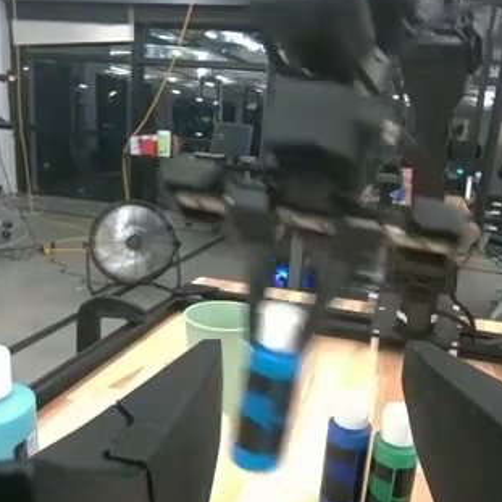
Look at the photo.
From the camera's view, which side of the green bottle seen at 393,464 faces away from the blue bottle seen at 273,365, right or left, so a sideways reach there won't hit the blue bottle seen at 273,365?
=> Right.
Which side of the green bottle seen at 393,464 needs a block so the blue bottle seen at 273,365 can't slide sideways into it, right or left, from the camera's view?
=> Left.
